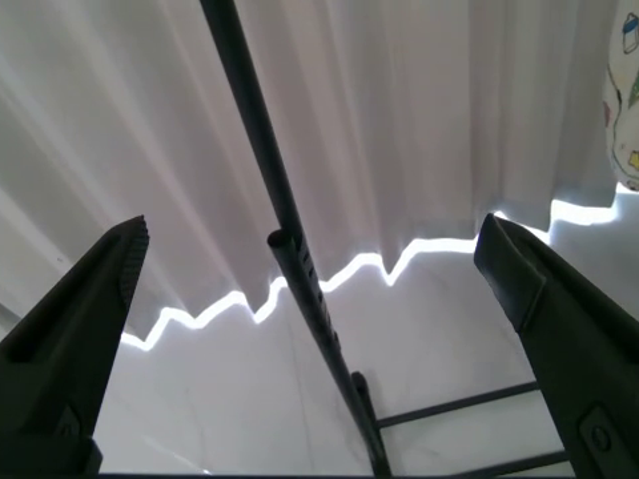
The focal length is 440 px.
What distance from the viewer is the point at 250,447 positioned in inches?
39.30

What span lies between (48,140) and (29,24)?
0.791 feet

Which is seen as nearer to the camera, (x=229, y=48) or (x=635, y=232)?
(x=229, y=48)

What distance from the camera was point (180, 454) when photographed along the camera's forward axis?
1.011 metres

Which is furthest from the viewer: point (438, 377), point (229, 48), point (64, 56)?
point (438, 377)

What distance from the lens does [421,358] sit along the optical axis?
42.31 inches

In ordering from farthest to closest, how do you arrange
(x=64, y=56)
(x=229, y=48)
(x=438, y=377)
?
1. (x=438, y=377)
2. (x=64, y=56)
3. (x=229, y=48)

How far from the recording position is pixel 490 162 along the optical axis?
1194mm

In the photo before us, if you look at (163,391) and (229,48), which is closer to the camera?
(229,48)

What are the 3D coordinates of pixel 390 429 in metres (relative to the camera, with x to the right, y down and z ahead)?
(0.156, 0.424, 0.984)

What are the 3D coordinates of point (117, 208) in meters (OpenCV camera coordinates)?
(-0.497, -0.077, 1.023)

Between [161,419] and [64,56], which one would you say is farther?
[161,419]

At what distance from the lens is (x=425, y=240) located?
128.8cm

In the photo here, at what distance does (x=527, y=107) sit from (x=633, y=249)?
1.499ft

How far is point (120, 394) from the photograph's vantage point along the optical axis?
44.35 inches

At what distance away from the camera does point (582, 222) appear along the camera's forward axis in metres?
1.226

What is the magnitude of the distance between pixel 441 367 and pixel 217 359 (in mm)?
567

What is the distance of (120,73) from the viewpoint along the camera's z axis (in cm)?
82.8

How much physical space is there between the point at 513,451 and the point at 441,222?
605mm

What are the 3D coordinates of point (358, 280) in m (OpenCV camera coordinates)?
(0.106, 0.114, 1.240)

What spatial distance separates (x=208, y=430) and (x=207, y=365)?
0.170 meters

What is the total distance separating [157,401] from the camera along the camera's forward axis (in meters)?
1.099

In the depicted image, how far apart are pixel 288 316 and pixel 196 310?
0.279 meters
